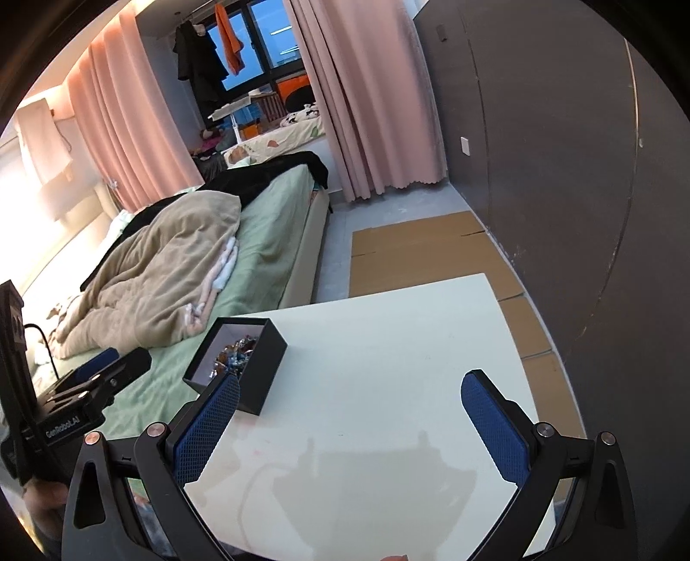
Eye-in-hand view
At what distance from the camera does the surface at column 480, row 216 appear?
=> 1.193 meters or so.
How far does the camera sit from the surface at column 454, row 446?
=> It's about 0.213 meters away.
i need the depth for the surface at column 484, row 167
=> It's 0.953 meters away.
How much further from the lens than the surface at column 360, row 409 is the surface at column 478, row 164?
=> The surface at column 478, row 164 is farther by 0.725 meters.
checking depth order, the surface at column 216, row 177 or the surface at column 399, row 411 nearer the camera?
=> The surface at column 399, row 411, it seems.
